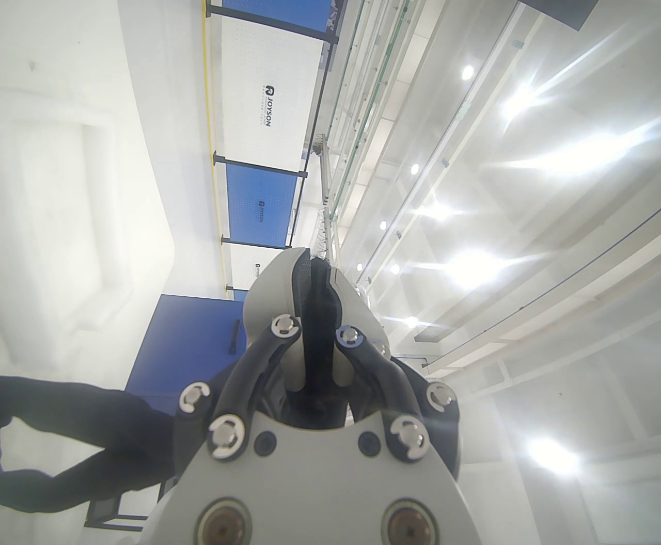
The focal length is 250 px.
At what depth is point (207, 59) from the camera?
2.15 metres

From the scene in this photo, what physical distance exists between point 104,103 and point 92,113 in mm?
97

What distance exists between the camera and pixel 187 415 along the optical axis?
0.07m

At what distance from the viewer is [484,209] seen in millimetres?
4076

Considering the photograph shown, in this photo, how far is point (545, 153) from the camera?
3.28 metres

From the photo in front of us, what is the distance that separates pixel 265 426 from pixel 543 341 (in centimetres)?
550.7

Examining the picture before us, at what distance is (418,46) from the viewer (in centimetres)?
447.8

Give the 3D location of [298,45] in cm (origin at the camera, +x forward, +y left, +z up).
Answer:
(218.8, 21.5, 210.5)

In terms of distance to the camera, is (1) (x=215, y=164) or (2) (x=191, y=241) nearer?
(2) (x=191, y=241)

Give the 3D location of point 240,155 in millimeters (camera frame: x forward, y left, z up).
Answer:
(2919, 968, 1394)

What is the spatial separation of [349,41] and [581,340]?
660.2 cm

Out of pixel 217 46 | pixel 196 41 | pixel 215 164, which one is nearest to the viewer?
pixel 196 41

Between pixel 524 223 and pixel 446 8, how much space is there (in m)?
3.88

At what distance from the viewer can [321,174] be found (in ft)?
21.54

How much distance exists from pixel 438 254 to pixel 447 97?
9.169 feet

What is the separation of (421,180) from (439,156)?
0.50 meters

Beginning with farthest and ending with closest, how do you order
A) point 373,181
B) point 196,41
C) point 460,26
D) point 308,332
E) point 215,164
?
point 373,181 → point 460,26 → point 215,164 → point 196,41 → point 308,332

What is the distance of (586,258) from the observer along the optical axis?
343.8cm

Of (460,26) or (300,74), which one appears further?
(460,26)

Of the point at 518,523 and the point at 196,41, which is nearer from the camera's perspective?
the point at 196,41

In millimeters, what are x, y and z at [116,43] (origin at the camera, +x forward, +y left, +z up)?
(295, 276, 308)

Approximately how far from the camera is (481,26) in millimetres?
3484

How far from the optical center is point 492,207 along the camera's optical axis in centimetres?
397.2
